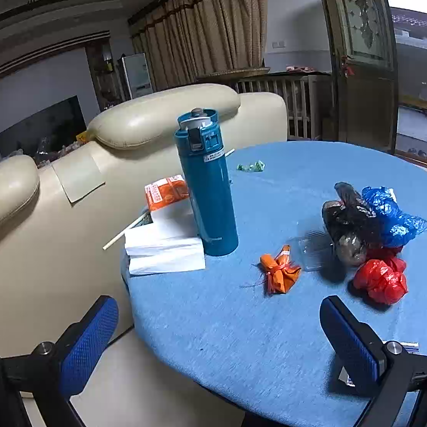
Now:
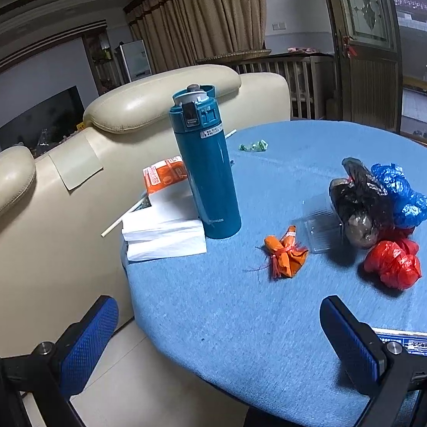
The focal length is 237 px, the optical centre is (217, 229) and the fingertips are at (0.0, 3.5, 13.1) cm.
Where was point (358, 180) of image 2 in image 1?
[349, 202]
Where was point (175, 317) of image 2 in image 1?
[175, 328]
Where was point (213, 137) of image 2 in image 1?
[215, 161]
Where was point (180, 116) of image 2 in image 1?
[185, 140]
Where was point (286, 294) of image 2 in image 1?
[280, 308]
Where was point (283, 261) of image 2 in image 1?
[278, 278]
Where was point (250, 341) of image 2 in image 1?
[245, 351]
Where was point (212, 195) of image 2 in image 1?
[212, 214]
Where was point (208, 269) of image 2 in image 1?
[207, 284]
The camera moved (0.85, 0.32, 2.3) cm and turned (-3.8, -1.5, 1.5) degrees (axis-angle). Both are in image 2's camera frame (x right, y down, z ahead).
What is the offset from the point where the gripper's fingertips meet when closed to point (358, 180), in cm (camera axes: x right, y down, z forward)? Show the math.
In image 1: (349, 202)
Lens distortion: too large to triangulate
Estimated depth ≈ 26.6 cm
Right of the camera ≈ 18.5 cm
Down from the camera ≈ -6.5 cm
From the fingertips = (right, down, depth) − fingertips = (18.5, -6.5, 26.6) − (0.0, 3.5, 13.1) = (18.5, -10.0, 13.5) cm
Between the fingers? no
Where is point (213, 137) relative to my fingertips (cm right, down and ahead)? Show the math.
In image 1: (215, 161)
Lens distortion: small
With the camera's turn undone = (215, 161) rotated by (3.8, 1.5, -1.5) degrees = (219, 144)
Parallax in y = 144 − 137 = 7 px, too small to triangulate
Estimated depth ≈ 30.5 cm
Right of the camera ≈ -0.4 cm
Down from the camera ≈ -12.4 cm
From the fingertips = (right, down, depth) − fingertips = (-0.4, -12.4, 30.5) − (0.0, 3.5, 13.1) = (-0.4, -15.9, 17.4) cm
Between the fingers? no
